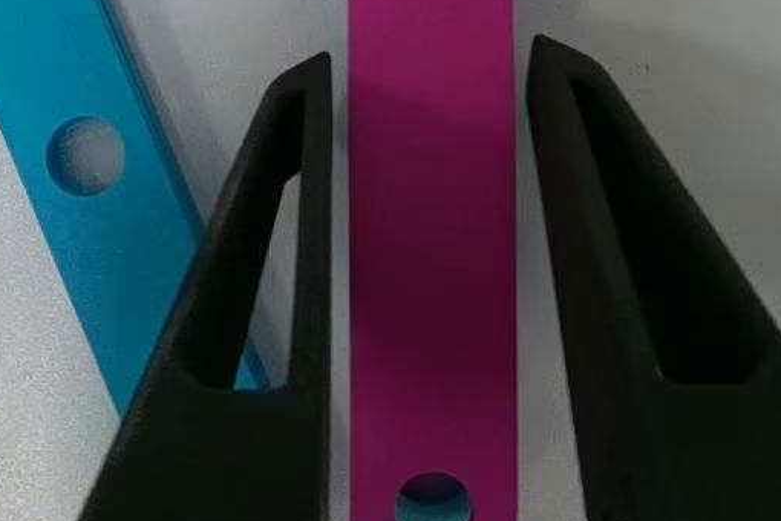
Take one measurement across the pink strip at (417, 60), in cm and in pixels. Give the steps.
Actual span ≈ 1.9 cm
Opposite edges: (349, 61), (513, 59)
Apparent span = sqrt((513 - 349)^2 + (61 - 59)^2) = 164 px
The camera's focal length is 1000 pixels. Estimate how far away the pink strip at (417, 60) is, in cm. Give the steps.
Distance from the camera = focal length * actual span / apparent span = 1000 * 1.9 / 164 = 11.6 cm
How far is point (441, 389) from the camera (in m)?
0.115
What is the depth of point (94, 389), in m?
0.130
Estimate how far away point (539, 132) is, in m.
0.114
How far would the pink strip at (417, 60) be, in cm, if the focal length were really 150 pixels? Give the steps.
Distance from the camera = focal length * actual span / apparent span = 150 * 1.9 / 164 = 1.7 cm
